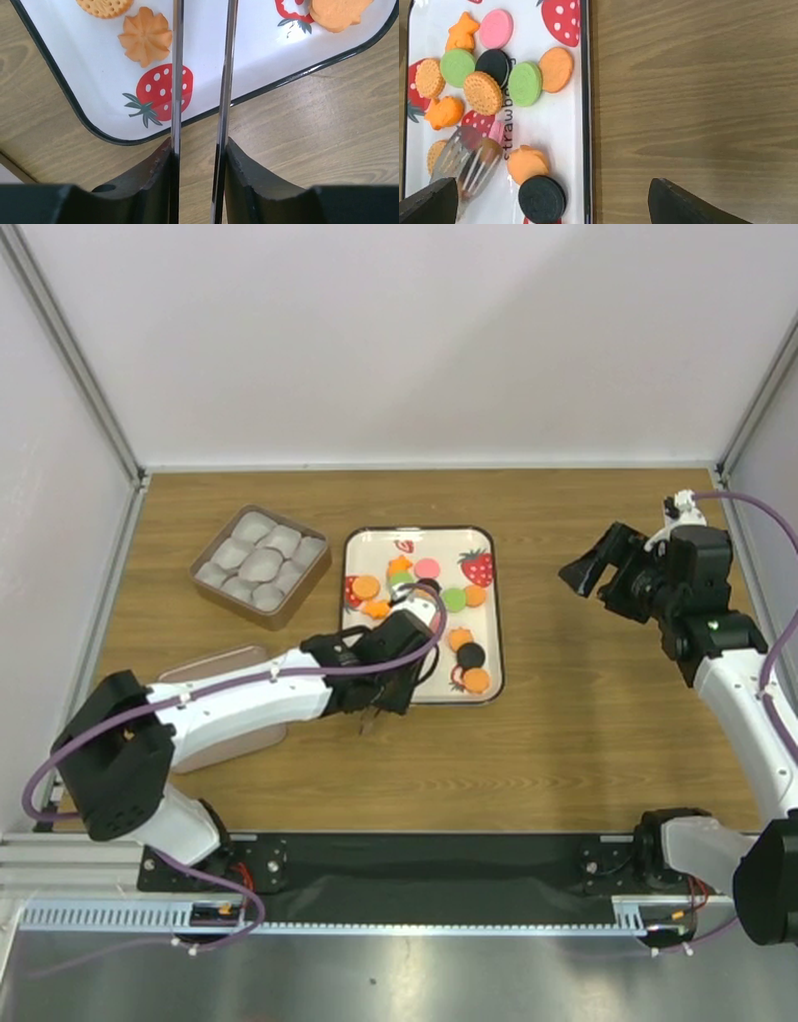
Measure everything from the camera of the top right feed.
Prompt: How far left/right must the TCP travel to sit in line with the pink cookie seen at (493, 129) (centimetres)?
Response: The off-center distance of the pink cookie seen at (493, 129) from the gripper centerline is 6.3 centimetres left.

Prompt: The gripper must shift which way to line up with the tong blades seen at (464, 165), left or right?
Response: For alignment with the tong blades seen at (464, 165), the direction of travel is left.

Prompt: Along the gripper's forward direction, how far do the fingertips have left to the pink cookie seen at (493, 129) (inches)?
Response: The approach depth from the fingertips to the pink cookie seen at (493, 129) is about 7.5 inches.

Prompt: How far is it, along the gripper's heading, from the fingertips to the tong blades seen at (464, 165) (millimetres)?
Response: Depth-wise, along the approach, the tong blades seen at (464, 165) lies in front of the fingers by 171 millimetres.

